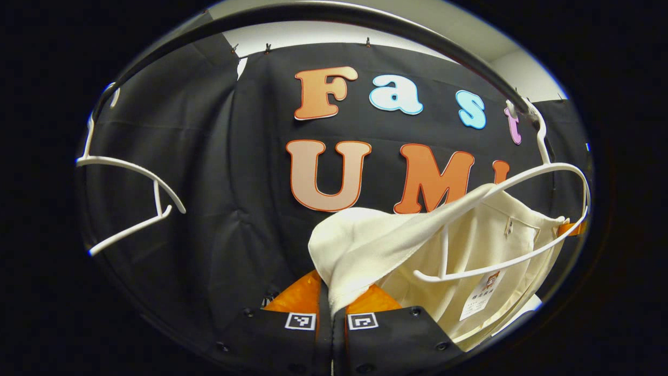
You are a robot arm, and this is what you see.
how about the surface at (339, 65), is it farther than 120 cm from the camera
Write 1 for yes and 0 for no.
0

Length of the straight line joining the surface at (289, 88) and the surface at (258, 246)? Answer in a sentence.
The actual distance between the surface at (289, 88) and the surface at (258, 246) is close to 89.8 cm.

Tell me the distance between the camera and the surface at (297, 104). Answer in a sentence.
Measured from the camera, the surface at (297, 104) is 71.6 cm away.

Which one is deeper in the image, the surface at (289, 88) or the surface at (213, 259)? Answer in a sentence.
Of the pair the surface at (213, 259) and the surface at (289, 88), the one farther out is the surface at (289, 88).

What's the distance from my viewpoint to the surface at (258, 246)? Answer in a sentence.
The range from the camera to the surface at (258, 246) is 72.8 cm.

The surface at (301, 172): less than 30 cm from camera? Write 1 for yes and 0 for no.
0

Let me know the depth of the surface at (269, 161). Answer in a sentence.
The range from the camera to the surface at (269, 161) is 75.2 cm.

Give the 3D distance separating the surface at (297, 104) and the surface at (339, 65). Answer in a sentence.
The surface at (297, 104) and the surface at (339, 65) sit about 33.8 cm from each other.

